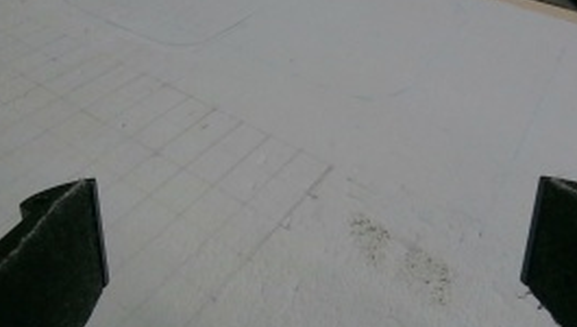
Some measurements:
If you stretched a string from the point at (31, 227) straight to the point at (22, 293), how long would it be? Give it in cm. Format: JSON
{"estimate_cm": 1}
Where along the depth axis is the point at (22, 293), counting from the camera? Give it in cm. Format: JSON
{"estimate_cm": 6}
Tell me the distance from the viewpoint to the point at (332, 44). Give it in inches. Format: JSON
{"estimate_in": 13}
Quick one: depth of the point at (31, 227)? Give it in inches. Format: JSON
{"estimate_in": 3}
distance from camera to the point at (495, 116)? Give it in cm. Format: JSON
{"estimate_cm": 29}
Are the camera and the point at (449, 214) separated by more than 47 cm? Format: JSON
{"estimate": false}
